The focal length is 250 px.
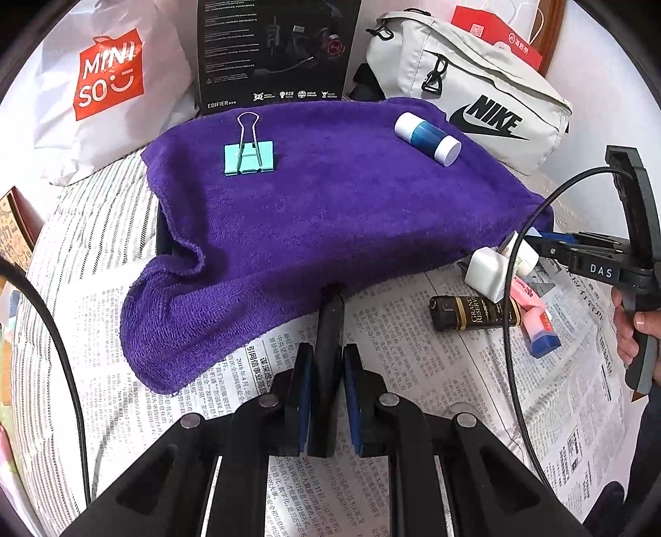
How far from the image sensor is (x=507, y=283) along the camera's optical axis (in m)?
0.137

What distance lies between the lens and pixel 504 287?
0.140m

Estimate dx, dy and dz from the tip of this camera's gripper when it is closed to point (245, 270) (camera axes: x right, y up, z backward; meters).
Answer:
(-0.047, 0.044, -0.012)

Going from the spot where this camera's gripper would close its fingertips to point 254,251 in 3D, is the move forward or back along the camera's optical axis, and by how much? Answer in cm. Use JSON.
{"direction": "forward", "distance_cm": 1.9}

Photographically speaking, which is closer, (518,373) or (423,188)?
(518,373)

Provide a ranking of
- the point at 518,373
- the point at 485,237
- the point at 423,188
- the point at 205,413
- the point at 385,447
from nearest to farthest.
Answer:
the point at 385,447 → the point at 205,413 → the point at 518,373 → the point at 485,237 → the point at 423,188

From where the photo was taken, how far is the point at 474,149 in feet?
0.773

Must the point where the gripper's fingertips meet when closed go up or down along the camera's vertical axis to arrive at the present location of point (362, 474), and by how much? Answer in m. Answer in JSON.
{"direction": "down", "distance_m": 0.053}

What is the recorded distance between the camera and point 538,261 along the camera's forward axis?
0.637ft

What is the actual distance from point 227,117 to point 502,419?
33.0 cm

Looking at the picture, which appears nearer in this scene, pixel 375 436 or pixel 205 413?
pixel 375 436

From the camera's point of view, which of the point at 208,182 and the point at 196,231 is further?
the point at 208,182

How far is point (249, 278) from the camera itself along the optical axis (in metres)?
0.104

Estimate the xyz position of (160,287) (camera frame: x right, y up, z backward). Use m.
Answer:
(-0.072, 0.000, -0.092)

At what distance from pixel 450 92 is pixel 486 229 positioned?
0.830 feet

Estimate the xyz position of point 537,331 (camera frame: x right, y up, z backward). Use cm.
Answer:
(14.5, -3.1, -12.8)

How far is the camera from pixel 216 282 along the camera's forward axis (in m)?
0.130

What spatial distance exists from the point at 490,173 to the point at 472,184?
0.033 meters

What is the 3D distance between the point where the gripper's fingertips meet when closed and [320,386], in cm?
2.6

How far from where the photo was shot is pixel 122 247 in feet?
0.481

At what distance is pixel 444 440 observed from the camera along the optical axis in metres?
0.060

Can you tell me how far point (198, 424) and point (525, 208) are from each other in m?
0.272

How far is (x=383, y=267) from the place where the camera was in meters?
0.133

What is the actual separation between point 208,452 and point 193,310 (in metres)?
0.056

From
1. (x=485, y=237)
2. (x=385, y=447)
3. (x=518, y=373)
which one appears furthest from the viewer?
(x=485, y=237)

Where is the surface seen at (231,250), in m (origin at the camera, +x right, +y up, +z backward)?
(-0.059, 0.022, -0.148)

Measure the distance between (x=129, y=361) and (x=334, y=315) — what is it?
0.341ft
